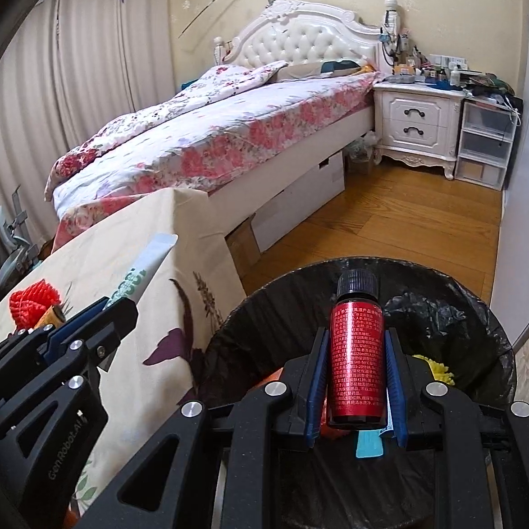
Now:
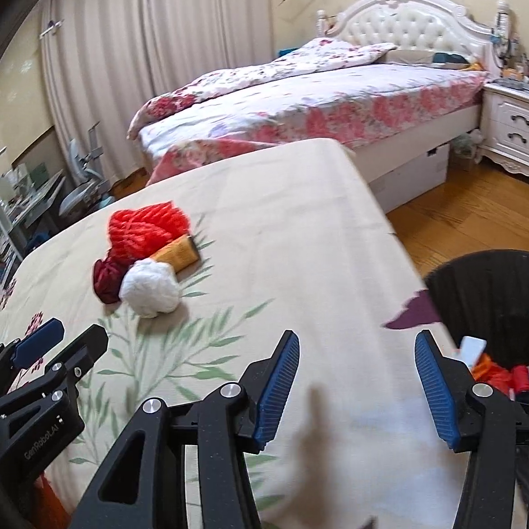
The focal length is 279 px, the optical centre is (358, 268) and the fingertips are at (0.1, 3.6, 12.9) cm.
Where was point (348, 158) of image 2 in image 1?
[175, 207]
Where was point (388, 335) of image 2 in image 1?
[145, 370]
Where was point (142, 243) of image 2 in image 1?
[27, 317]
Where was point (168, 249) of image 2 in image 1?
[42, 319]
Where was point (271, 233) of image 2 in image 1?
[101, 294]
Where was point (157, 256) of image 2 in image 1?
[37, 326]
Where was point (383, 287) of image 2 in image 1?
[149, 330]
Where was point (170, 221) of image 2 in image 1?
[44, 295]
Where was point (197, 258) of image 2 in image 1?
[62, 323]
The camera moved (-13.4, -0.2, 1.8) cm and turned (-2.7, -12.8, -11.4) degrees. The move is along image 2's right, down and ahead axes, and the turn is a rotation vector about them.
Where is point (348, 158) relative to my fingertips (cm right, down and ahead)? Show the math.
Match in image 1: (175, 207)
Lens distortion: too large to triangulate
Estimated depth: about 30.6 cm
Right of the camera: about -1.1 cm
Down from the camera: about -12.7 cm
Offset = (right, down, depth) - fingertips = (-1.1, -12.7, 30.6) - (0.1, 3.6, 12.9) = (-1.2, -16.3, 17.7) cm
Is that point where the fingertips would close? no
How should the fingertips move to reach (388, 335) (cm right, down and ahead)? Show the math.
Match in image 1: (145, 370)
Lens distortion: too large to triangulate
Estimated depth: about 14.8 cm
Right of the camera = (x - centre x) * depth / focal length = (388 - 358) * 14.8 / 279 = 1.6 cm
Down from the camera = (y - centre y) * depth / focal length = (335 - 268) * 14.8 / 279 = 3.6 cm
Offset = (right, down, depth) - fingertips = (1.6, 3.6, 14.8) - (0.1, 3.6, 12.9) = (1.5, 0.0, 1.9) cm
Is that point where the fingertips would close? no
